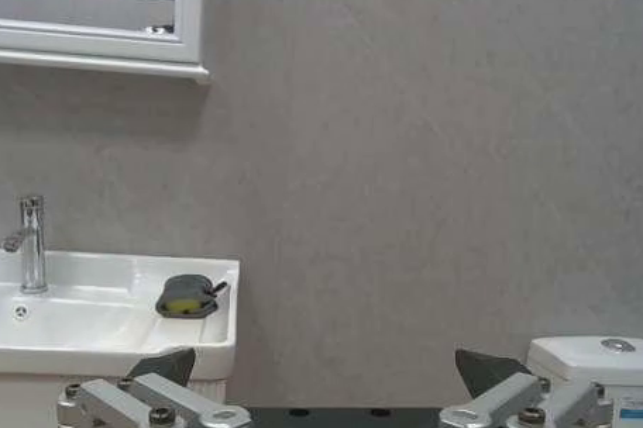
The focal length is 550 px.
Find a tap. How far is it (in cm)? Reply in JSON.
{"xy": [26, 240], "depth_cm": 100.5}
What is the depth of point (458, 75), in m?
1.08
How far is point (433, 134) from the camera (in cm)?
110.0
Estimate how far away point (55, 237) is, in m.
1.11
